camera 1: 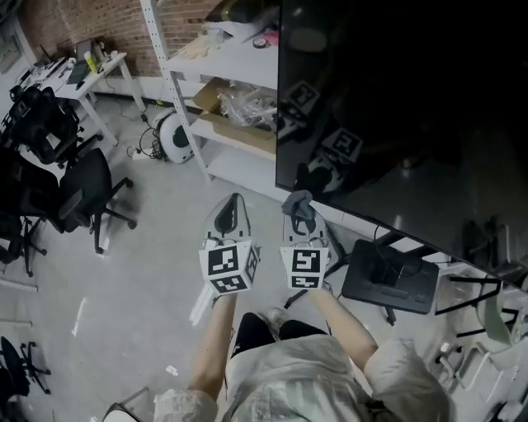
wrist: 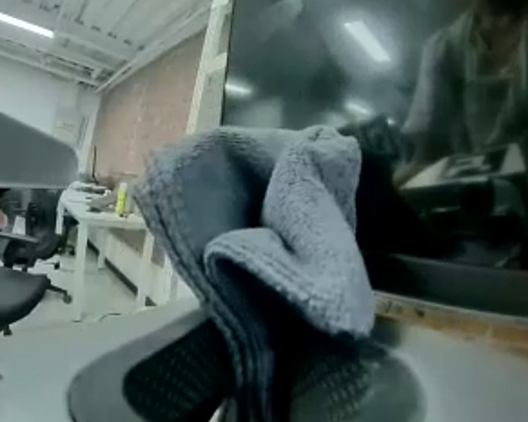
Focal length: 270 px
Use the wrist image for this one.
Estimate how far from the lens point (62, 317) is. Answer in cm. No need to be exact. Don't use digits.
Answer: One hundred sixty-six centimetres.
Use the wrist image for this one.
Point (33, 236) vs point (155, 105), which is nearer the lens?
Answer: Point (33, 236).
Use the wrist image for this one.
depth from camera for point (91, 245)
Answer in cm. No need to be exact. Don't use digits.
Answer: Three hundred thirty-three centimetres.
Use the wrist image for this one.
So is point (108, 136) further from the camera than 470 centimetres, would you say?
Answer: No.
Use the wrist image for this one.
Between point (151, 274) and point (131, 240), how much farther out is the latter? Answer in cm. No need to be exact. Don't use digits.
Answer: Forty-one centimetres.
